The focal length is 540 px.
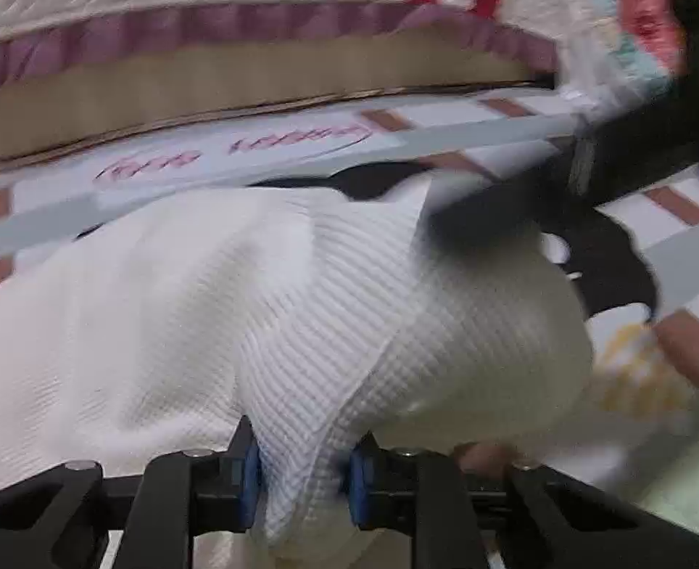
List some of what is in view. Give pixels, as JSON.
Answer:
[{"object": "white knit garment", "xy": [162, 318]}]

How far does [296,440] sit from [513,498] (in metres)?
0.050

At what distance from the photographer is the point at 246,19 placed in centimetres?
53.2

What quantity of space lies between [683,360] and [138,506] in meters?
0.352

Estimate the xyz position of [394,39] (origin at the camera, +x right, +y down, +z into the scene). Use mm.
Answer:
(62, -312, 646)

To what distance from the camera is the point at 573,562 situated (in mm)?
64

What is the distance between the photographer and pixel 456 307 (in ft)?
0.402

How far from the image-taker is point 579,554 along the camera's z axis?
66 millimetres

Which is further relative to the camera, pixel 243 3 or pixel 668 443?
pixel 243 3

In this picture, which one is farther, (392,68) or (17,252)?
(392,68)

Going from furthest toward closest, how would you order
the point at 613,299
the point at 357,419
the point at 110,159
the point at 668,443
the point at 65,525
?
the point at 110,159, the point at 613,299, the point at 668,443, the point at 357,419, the point at 65,525

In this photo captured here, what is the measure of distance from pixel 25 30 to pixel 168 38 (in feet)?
0.493

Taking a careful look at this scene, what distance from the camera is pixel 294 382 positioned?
123 mm

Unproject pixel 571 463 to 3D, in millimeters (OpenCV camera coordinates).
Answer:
(113, 87, 246)

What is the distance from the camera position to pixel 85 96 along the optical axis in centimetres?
48.8

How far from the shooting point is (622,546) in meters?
0.067

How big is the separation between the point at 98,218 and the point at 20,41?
0.215 metres

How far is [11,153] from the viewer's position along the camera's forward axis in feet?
1.551
